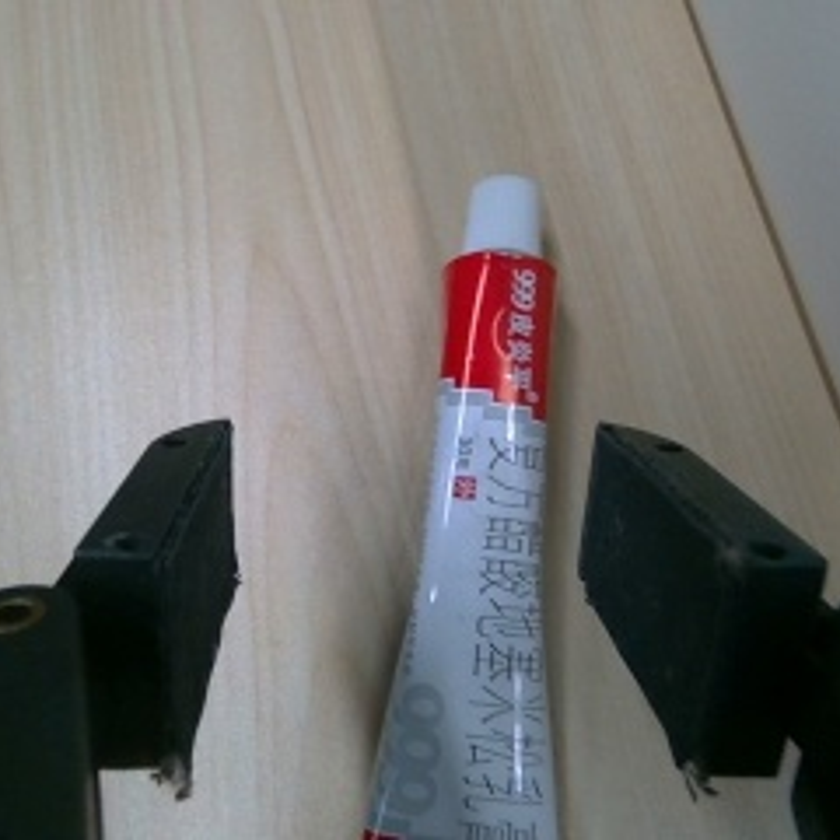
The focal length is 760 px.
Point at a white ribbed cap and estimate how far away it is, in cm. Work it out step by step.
Location: (502, 229)
Edge pixels: (469, 212), (539, 216)
Size in the image = sqrt((539 - 469)^2 + (216 - 212)^2) = 70 px
Actual size ≈ 1.3 cm
Distance from the camera = focal length * actual size / size in the image = 760 * 1.3 / 70 = 14.1 cm
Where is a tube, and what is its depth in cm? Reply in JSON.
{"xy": [463, 778], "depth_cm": 12.0}
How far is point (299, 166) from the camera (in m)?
0.170
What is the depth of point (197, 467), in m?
0.087
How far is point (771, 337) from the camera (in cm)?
14.7
